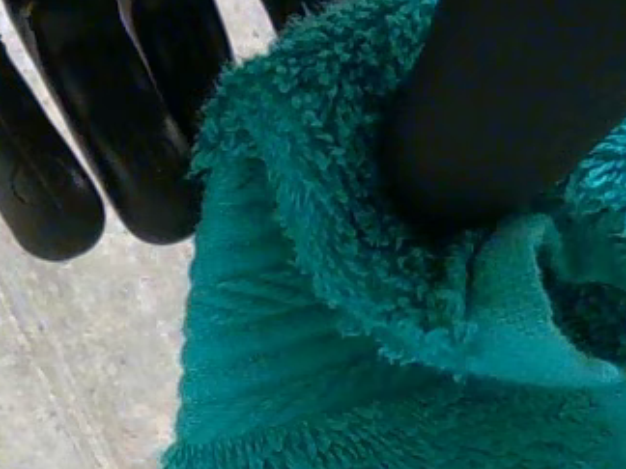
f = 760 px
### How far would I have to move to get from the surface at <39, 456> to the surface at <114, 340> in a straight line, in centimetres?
12.0 centimetres or so.

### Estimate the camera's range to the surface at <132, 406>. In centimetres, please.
About 68.8 centimetres.

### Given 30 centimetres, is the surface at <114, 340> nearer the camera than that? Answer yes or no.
no

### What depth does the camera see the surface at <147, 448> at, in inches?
About 27.2 inches from the camera.

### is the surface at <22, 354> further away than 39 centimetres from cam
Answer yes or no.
yes

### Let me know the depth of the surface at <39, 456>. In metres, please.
Roughly 0.636 metres from the viewpoint.

